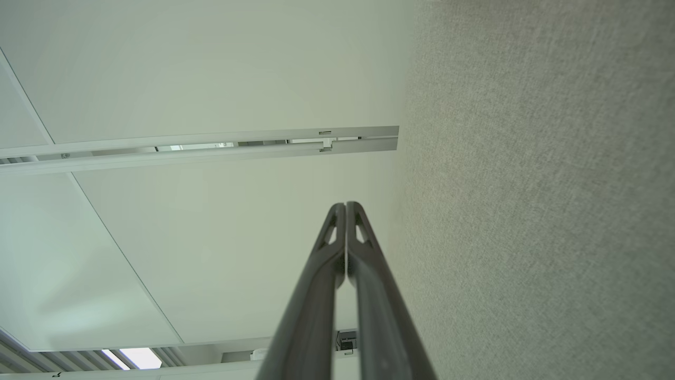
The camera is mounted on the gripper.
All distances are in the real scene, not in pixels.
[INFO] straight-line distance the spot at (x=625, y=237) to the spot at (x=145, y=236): 1.163 m
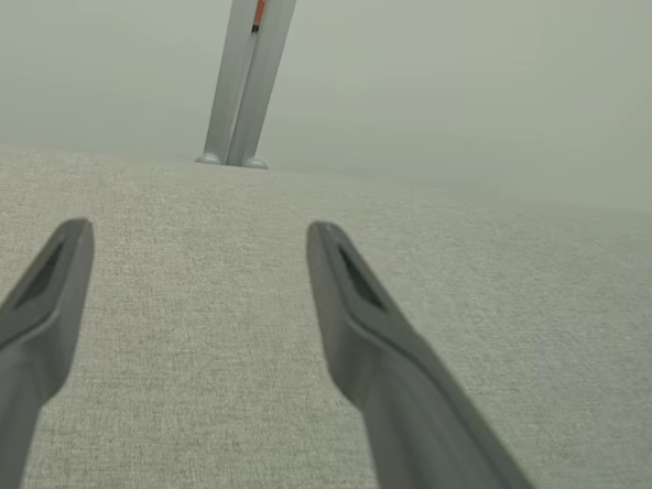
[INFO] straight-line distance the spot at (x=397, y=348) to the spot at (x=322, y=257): 0.025 m
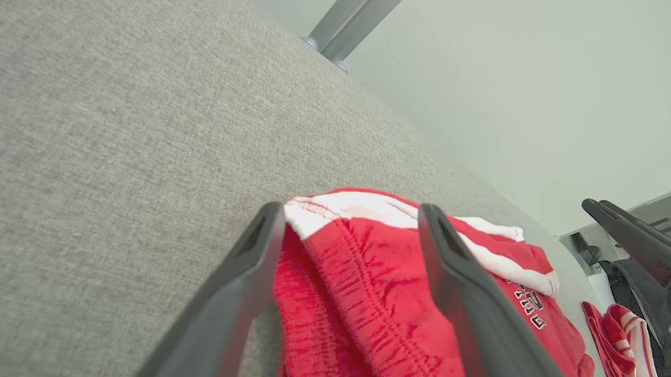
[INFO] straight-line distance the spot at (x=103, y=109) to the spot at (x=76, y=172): 0.031 m
